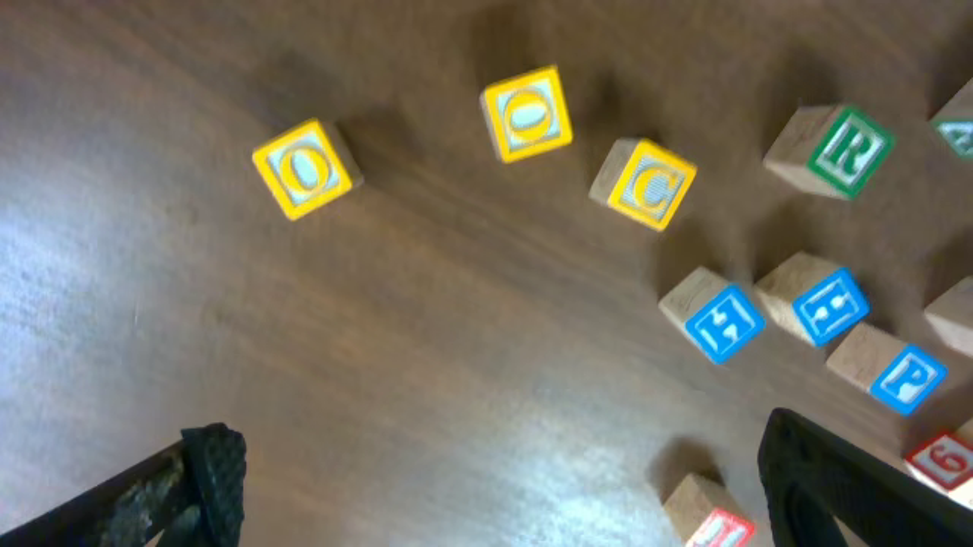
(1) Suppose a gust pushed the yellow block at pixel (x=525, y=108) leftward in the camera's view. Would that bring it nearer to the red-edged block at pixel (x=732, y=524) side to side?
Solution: No
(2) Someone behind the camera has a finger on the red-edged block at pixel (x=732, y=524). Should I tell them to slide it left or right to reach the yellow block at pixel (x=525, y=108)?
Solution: Left
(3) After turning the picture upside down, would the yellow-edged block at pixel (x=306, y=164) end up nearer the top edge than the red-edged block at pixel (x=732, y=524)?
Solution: No
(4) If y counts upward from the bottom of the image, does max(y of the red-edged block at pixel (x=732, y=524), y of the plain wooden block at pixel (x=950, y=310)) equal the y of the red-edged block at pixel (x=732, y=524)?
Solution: No
